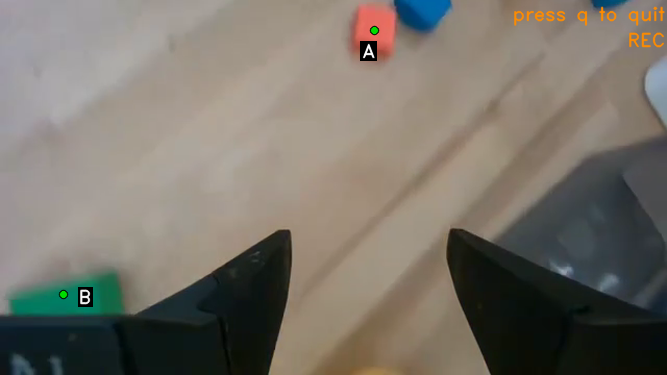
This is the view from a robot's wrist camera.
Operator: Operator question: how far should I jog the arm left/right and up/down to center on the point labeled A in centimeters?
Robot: 1.7 centimetres right / 8.1 centimetres up
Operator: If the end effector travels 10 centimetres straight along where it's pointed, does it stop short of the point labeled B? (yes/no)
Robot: no
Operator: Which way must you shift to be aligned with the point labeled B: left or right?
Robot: left
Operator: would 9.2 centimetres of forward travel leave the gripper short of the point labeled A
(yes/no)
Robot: yes
